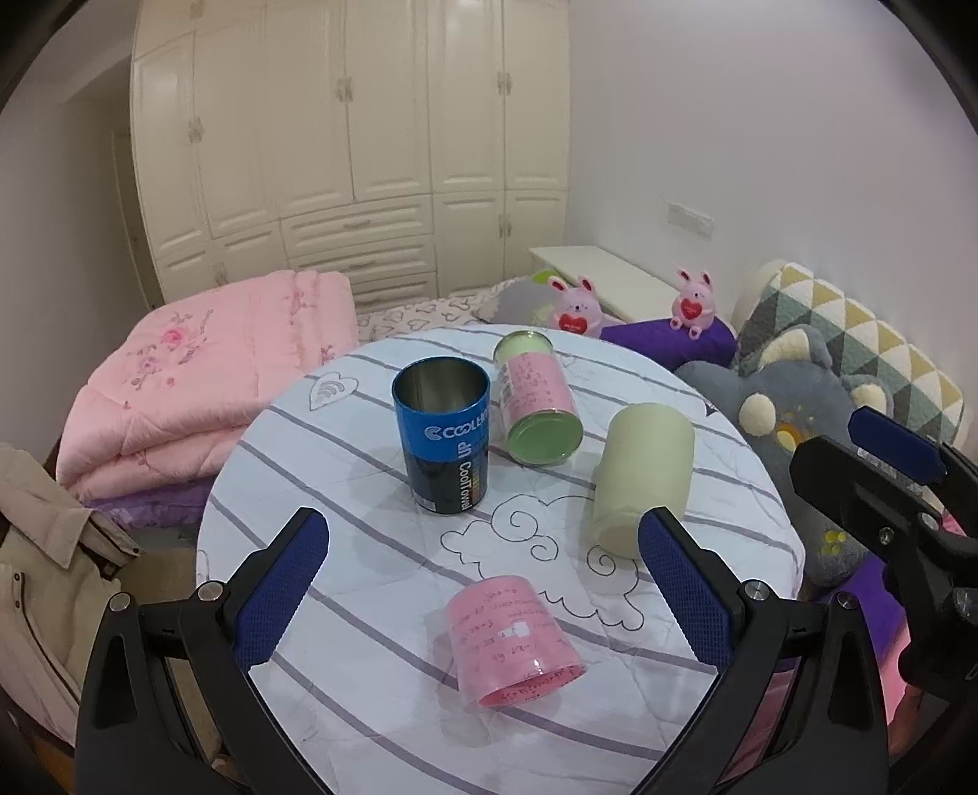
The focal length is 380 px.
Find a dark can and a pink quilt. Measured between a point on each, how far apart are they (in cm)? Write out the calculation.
Dark can: pixel (443, 393), depth ≈ 27.7 cm
Pink quilt: pixel (164, 410), depth ≈ 62.0 cm
Difference in the image plane ≈ 67.3 cm
Depth difference = 62.0 - 27.7 = 34.3 cm
Total distance = √(difference in the image plane² + depth difference²) = √(67.3² + 34.3²) = 75.5 cm
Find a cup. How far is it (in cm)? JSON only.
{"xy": [514, 655], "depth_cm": 15.0}
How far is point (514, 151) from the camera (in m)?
1.656
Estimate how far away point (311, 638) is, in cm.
19.7
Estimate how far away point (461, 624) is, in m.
0.179
